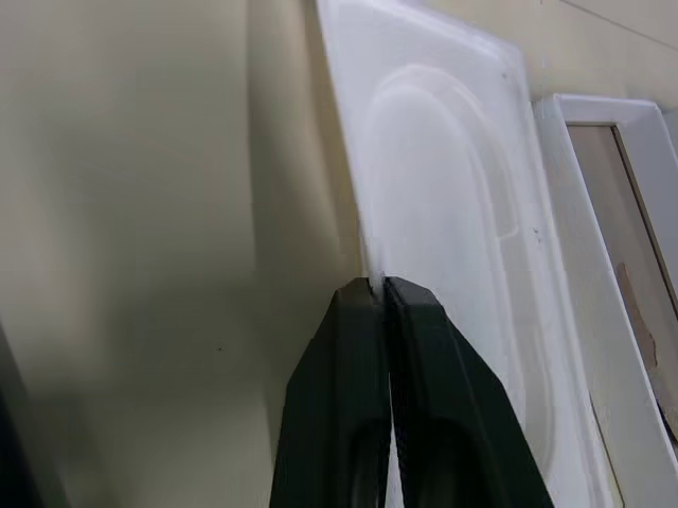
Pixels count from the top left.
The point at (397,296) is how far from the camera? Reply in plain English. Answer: The estimated depth of the point at (397,296) from the camera is 3.2 inches.
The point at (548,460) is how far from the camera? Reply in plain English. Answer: The estimated depth of the point at (548,460) from the camera is 5.5 inches.
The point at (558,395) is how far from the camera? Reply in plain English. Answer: The estimated depth of the point at (558,395) from the camera is 5.9 inches.
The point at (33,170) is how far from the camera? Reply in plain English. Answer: The estimated depth of the point at (33,170) from the camera is 3.1 inches.
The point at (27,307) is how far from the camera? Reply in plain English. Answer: The estimated depth of the point at (27,307) from the camera is 2.9 inches.
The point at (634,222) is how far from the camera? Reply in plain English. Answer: The estimated depth of the point at (634,222) from the camera is 9.4 inches.
